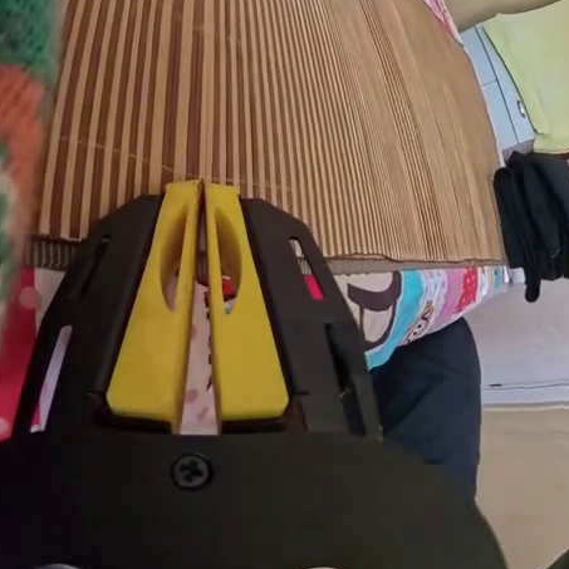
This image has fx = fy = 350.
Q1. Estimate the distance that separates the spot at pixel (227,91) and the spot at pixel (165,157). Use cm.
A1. 7.7 centimetres.

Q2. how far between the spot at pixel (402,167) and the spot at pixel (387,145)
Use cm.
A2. 4.2 centimetres.

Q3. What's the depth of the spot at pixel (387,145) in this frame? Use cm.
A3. 40.1 centimetres.

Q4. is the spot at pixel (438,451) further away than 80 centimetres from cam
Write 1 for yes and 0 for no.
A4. 0

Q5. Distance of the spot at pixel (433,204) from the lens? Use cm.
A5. 50.8 centimetres.

